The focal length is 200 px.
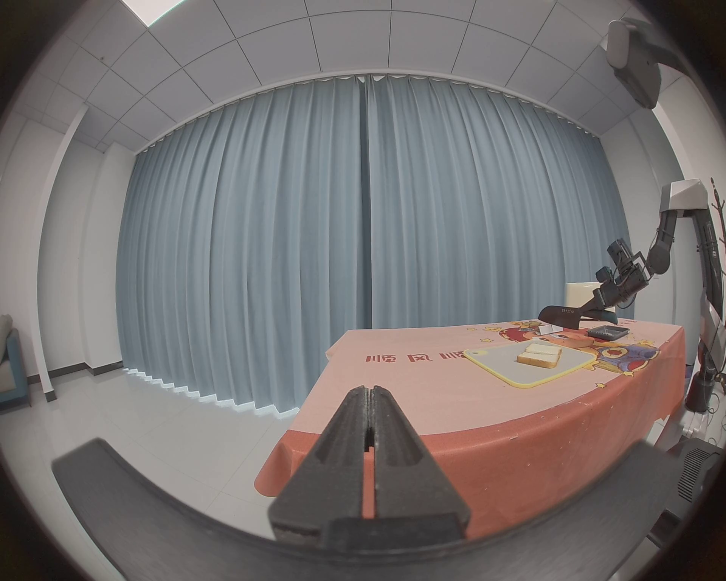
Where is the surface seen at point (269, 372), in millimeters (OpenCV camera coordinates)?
(-682, 606, 1297)

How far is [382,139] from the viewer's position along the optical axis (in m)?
1.218

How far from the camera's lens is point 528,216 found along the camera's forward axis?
1.161 m

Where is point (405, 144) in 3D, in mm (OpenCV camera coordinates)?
(317, -1066, 1223)

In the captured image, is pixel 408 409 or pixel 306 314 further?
pixel 306 314

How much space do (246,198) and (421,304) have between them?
1.479 m

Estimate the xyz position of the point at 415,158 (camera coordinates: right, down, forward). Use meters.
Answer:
(0.386, -0.950, 1.236)

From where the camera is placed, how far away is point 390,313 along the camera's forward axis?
48.08 inches

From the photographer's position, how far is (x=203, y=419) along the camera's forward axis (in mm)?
1032

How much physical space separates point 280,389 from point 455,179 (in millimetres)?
1955

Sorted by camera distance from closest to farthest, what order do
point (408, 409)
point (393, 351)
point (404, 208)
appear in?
point (408, 409) < point (393, 351) < point (404, 208)

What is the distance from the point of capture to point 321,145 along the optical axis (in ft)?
4.025

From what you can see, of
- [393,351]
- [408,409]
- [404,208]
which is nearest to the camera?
[408,409]

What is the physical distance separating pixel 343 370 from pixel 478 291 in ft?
3.834

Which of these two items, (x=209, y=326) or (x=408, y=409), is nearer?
(x=408, y=409)

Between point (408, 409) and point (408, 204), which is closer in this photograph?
point (408, 409)

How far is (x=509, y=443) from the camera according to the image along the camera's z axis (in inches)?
5.34

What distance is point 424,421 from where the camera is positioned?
0.196m

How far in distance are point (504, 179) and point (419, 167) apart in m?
0.684

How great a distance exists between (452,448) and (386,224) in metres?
1.217

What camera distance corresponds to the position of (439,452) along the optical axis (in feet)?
0.472

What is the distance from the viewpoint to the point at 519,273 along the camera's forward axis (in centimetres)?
118.6

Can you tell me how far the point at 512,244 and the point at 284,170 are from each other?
5.636 ft
